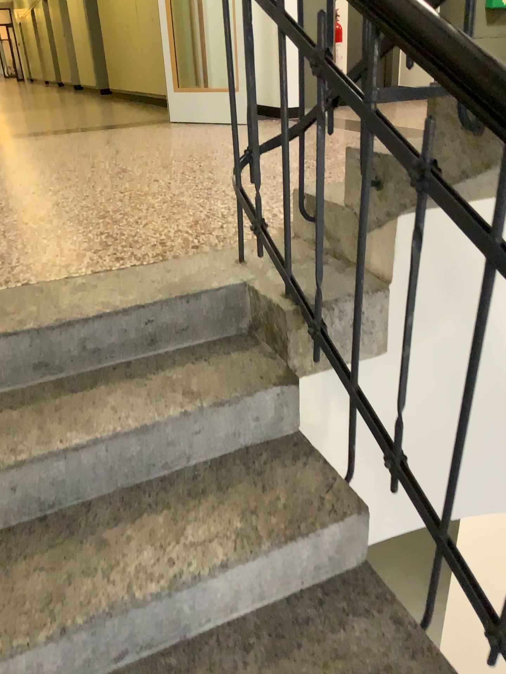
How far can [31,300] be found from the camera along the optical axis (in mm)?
1490

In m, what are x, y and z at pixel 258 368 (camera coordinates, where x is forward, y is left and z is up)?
(1.41, -0.02, -0.10)

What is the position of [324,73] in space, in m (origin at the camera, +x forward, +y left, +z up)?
(1.01, -0.13, 0.46)

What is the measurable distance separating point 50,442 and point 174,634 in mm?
449

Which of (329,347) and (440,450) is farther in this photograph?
(440,450)

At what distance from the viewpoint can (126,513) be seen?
1175 millimetres

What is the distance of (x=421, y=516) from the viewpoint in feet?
3.38

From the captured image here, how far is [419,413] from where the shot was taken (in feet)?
5.56

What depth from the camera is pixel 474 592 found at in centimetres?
94

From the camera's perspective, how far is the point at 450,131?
43.6 inches

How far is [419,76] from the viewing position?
1092 millimetres

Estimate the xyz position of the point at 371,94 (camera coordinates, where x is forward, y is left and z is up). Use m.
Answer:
(0.95, -0.20, 0.40)

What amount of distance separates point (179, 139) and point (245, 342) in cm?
307

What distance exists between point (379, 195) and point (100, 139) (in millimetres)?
3538

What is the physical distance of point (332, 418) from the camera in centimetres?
154

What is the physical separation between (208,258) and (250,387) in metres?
0.54

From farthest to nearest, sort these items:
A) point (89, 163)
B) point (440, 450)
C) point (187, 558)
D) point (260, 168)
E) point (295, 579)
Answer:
1. point (89, 163)
2. point (260, 168)
3. point (440, 450)
4. point (295, 579)
5. point (187, 558)

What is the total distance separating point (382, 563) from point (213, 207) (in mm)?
1492

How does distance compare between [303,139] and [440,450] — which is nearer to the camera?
[440,450]

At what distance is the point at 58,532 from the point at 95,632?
0.76ft

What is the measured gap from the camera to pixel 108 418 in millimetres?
1231

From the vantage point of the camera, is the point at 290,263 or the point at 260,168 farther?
the point at 260,168

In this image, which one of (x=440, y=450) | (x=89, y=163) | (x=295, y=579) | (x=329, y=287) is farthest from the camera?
(x=89, y=163)
